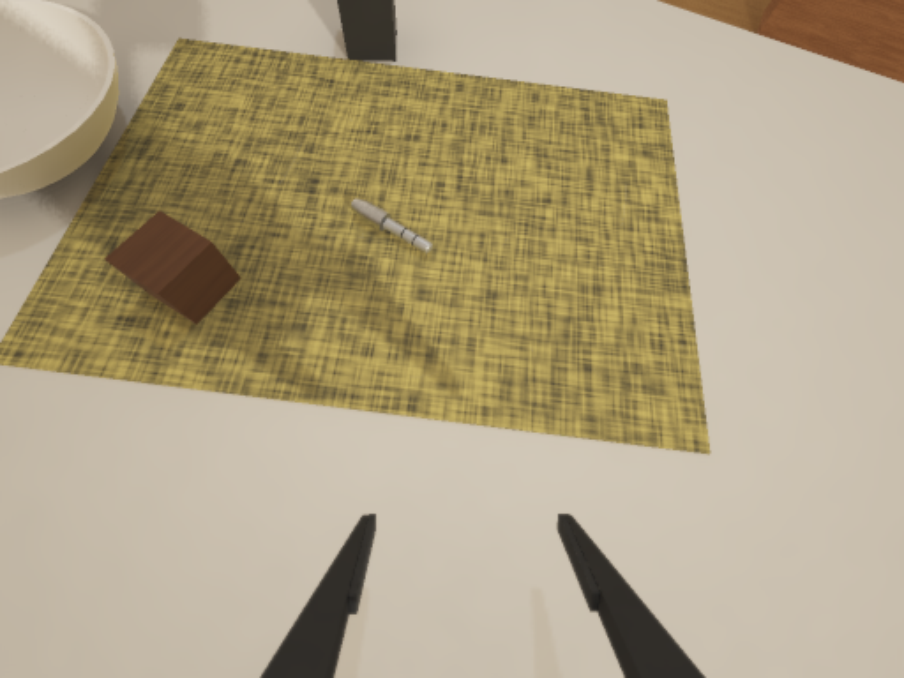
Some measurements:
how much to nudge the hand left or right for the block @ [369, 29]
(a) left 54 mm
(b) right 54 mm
(a)
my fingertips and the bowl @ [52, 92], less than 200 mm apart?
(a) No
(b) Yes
(a)
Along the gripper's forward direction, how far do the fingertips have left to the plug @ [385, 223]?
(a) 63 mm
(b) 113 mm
(b)
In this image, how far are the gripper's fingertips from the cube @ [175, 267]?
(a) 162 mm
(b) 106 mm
(a)
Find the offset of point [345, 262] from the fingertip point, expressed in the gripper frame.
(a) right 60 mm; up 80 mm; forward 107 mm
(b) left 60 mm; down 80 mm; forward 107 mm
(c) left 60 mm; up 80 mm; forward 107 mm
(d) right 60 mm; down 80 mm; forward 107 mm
(c)
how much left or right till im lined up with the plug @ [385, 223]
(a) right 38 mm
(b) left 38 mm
(b)
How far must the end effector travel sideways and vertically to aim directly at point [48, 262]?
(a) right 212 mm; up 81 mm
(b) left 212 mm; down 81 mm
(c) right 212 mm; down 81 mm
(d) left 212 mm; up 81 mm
(d)
